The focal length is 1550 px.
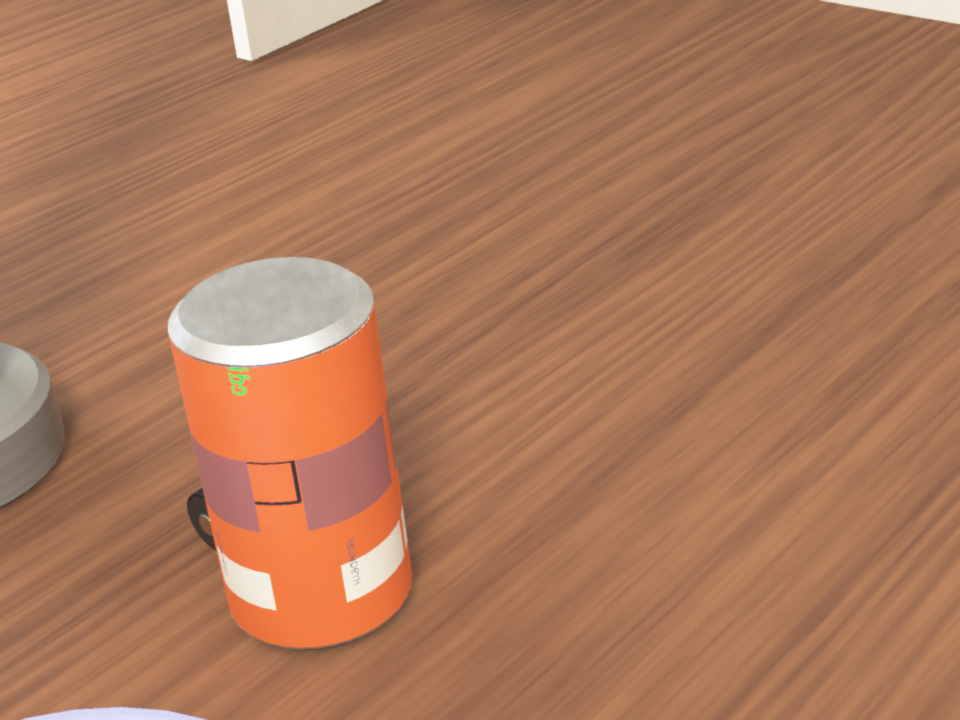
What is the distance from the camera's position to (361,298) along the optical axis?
490 millimetres

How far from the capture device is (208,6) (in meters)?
1.154

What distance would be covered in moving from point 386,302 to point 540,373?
103 millimetres

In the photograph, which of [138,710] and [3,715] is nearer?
[138,710]

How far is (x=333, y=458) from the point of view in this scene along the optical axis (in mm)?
490

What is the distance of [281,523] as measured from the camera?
49.8 cm

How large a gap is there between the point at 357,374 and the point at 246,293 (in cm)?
4.7

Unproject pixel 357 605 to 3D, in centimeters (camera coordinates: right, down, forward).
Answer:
(-4.1, 8.3, 52.2)

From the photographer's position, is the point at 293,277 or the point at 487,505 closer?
the point at 293,277

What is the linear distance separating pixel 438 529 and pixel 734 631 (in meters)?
0.122

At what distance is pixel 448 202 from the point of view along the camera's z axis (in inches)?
32.57

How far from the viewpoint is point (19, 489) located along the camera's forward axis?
2.030ft

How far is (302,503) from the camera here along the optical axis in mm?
494

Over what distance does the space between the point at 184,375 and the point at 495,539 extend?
0.483ft

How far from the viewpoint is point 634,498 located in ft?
1.932

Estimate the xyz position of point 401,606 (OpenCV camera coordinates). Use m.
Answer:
(-0.027, 0.086, 0.540)
